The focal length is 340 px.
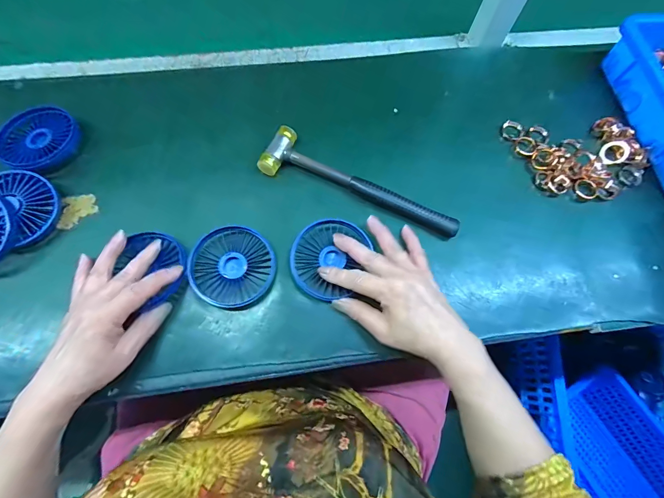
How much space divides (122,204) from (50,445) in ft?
0.796

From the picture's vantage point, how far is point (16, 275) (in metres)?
0.353

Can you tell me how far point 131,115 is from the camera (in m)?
0.441

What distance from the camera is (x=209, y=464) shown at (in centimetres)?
24.0

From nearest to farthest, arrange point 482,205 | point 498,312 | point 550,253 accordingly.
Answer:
point 498,312 → point 550,253 → point 482,205

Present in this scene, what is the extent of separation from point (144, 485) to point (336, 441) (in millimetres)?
131

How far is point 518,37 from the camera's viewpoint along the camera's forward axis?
1.657 ft

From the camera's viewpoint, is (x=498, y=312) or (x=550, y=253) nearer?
(x=498, y=312)

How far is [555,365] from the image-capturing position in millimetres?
696

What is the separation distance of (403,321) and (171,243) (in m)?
0.258

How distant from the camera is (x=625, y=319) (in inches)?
14.23

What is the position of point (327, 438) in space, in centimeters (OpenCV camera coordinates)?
(-0.4, 14.5, 25.8)

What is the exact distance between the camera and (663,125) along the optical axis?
0.403 meters

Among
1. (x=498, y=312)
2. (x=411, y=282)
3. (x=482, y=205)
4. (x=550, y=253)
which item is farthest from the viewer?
(x=482, y=205)

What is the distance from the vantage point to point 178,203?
39.7cm

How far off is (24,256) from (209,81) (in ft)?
0.992

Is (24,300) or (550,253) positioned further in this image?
(550,253)

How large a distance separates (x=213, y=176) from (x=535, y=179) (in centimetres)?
39.9

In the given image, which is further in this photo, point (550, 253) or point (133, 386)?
point (550, 253)

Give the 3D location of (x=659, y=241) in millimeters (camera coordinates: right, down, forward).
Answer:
(381, -9, 392)

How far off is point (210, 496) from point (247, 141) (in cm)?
37.6

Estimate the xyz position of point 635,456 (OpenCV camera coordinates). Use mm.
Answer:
(715, 489, 794)

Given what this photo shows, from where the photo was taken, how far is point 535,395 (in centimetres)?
75.0
